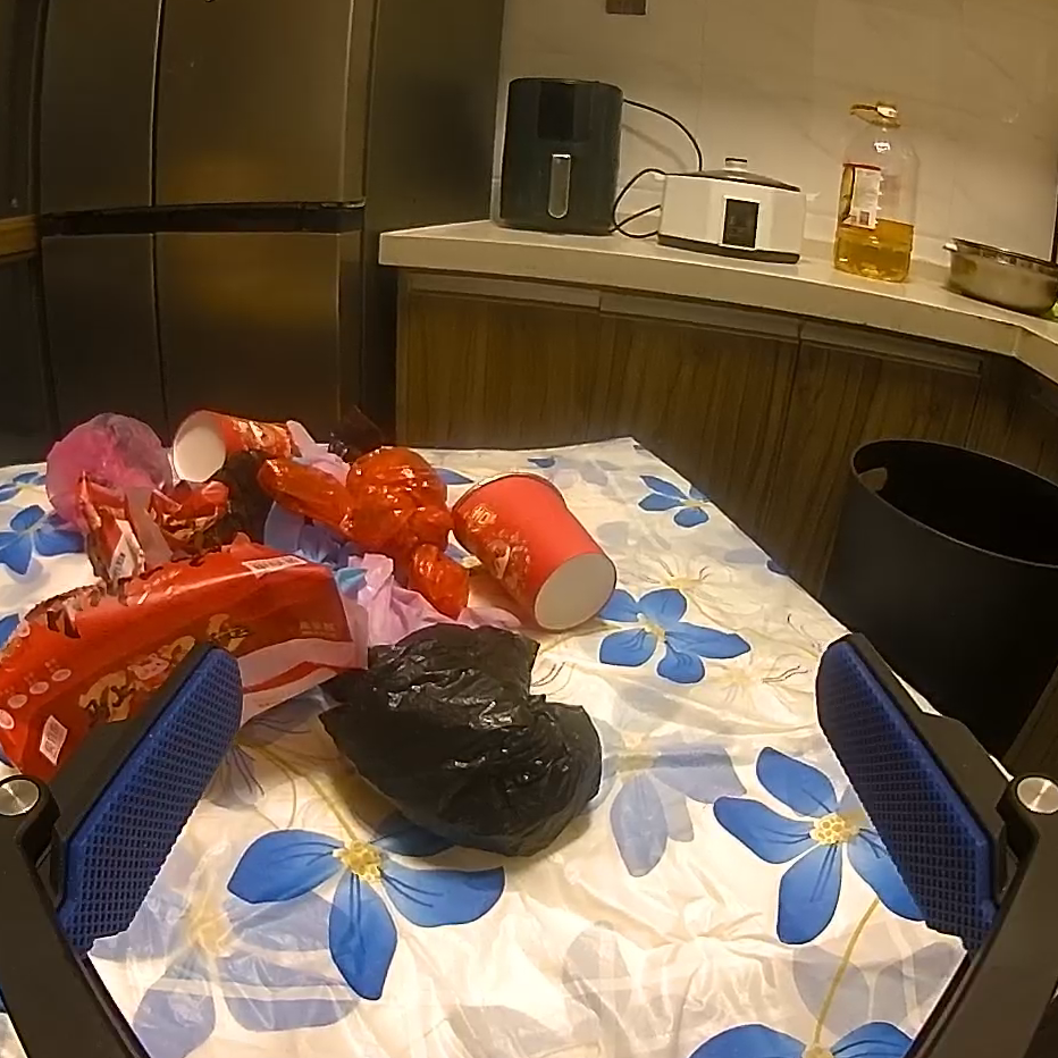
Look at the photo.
How long does the red paper cup at (519, 525) measure from end to end? about 9.9 cm
Quick one: the black plastic bag at (444, 724) or the red paper cup at (519, 525), which is farther out from the camera? the red paper cup
Say which is nearer to the lens: the black trash bin or the red wrapper bag at (90, 653). the red wrapper bag
What's the actual width across the red paper cup at (519, 525)? about 5.5 cm
